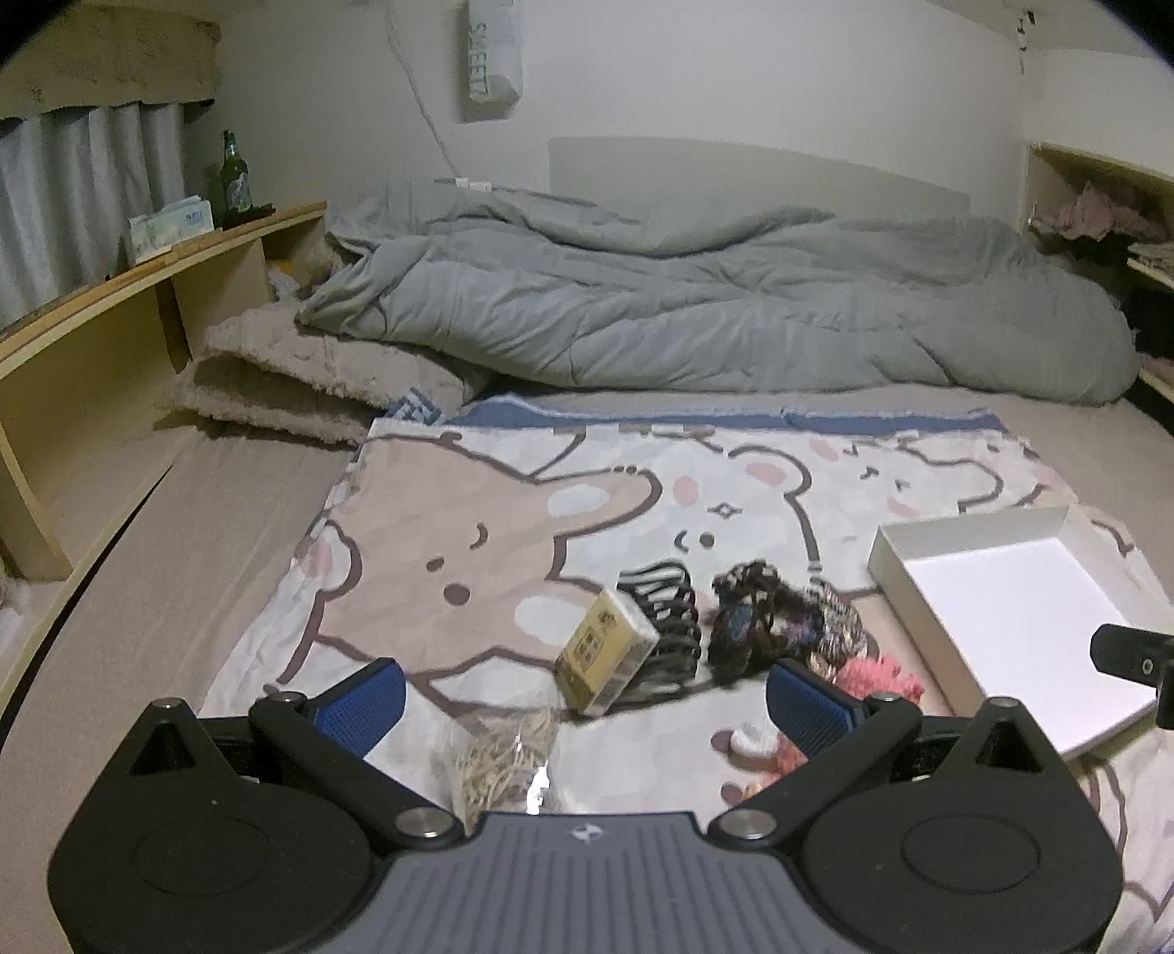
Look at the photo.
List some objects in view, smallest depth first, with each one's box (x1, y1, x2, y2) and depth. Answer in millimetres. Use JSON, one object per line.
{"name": "clear plastic bag", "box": [445, 707, 561, 834], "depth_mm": 307}
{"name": "pink plush toy", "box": [743, 656, 925, 798], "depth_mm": 332}
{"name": "yellow box", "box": [555, 589, 659, 717], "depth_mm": 359}
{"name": "black spiral hair clip", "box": [617, 561, 701, 693], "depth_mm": 447}
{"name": "beige pillow", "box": [166, 355, 379, 445], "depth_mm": 689}
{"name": "beige pillow", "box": [204, 301, 492, 415], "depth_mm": 700}
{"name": "green glass bottle", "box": [220, 130, 252, 214], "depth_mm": 881}
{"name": "gray comforter", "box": [299, 183, 1137, 404], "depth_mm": 896}

